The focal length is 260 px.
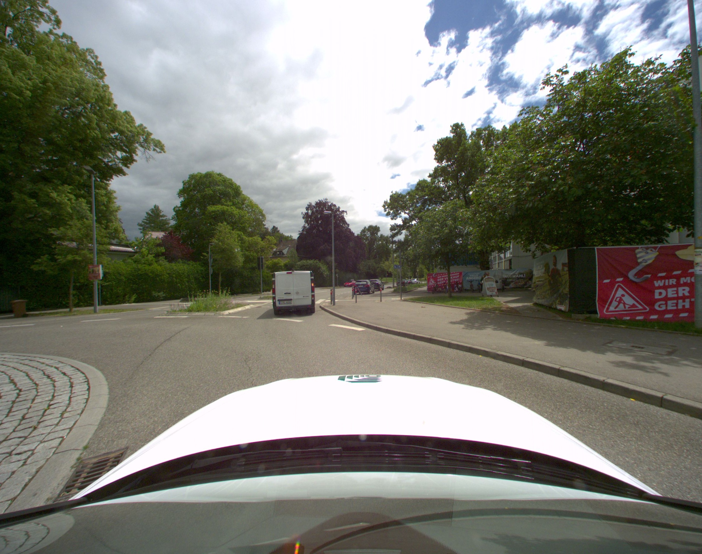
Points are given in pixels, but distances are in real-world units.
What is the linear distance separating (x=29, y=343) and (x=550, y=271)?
53.1 feet

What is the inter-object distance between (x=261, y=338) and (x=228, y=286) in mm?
27698

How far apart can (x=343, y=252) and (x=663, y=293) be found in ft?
212

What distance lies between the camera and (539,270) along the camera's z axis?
1050 centimetres

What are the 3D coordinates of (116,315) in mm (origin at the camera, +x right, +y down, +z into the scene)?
(-13026, 2155, 14301)

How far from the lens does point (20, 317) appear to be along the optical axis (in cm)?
1404

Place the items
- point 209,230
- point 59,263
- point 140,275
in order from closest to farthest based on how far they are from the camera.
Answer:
point 59,263 < point 140,275 < point 209,230

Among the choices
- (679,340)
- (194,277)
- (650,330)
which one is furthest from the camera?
(194,277)

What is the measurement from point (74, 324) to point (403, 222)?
26958mm

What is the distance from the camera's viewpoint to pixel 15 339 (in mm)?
8004

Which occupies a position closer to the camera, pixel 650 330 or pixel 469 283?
pixel 650 330

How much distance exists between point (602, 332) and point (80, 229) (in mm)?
25123

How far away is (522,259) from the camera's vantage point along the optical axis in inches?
1318

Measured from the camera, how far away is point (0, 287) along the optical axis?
1611cm

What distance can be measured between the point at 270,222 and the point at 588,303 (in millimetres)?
35676

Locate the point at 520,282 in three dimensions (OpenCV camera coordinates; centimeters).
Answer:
(1509, 68, 2413)

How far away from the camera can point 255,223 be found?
34714mm

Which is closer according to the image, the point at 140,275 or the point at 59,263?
the point at 59,263

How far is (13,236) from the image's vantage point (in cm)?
1640

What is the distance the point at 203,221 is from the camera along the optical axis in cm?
3066

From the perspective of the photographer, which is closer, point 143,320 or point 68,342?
point 68,342

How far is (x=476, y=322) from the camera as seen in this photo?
759 cm

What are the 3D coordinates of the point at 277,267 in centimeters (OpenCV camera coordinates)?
(-1665, -160, 5553)
